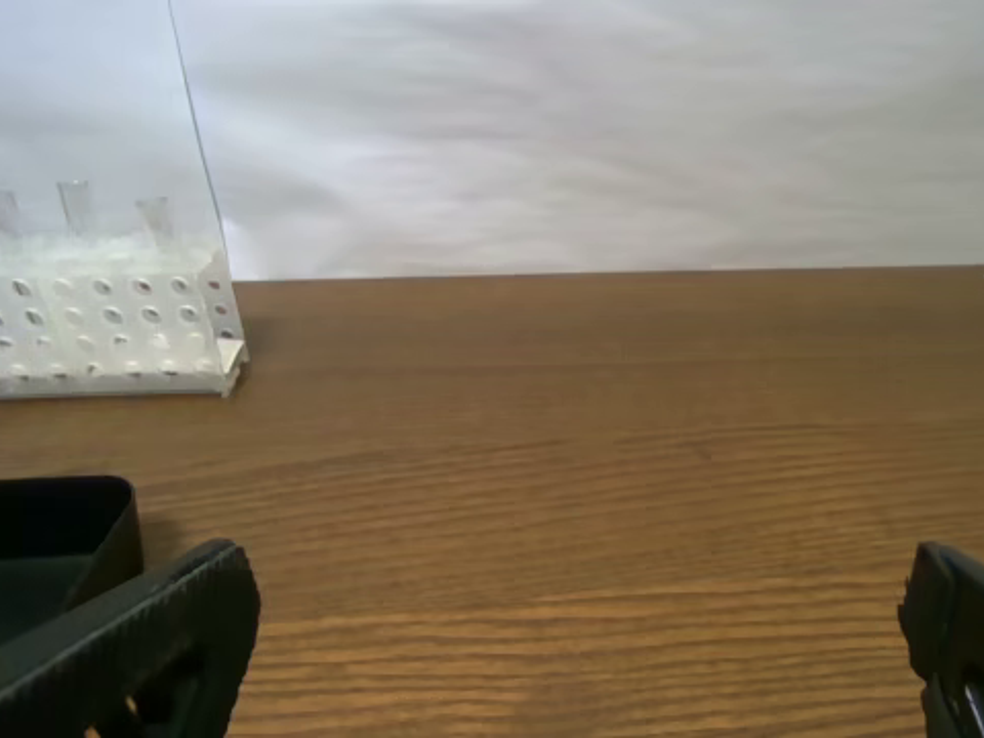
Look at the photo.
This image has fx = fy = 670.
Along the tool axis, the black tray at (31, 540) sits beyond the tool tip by 5.2 inches.
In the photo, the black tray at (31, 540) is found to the left of the gripper.
